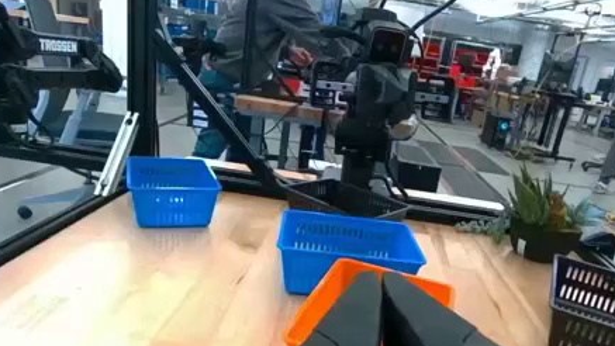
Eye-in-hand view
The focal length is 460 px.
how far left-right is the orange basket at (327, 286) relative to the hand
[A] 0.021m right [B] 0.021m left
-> B
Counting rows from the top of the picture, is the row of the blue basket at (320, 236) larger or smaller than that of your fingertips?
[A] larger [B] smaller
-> B
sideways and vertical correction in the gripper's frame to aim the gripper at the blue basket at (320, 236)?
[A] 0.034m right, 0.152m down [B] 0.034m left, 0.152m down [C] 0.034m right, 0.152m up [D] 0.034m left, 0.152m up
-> B
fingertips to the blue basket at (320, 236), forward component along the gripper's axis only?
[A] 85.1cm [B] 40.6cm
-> B
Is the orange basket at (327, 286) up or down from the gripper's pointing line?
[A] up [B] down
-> B
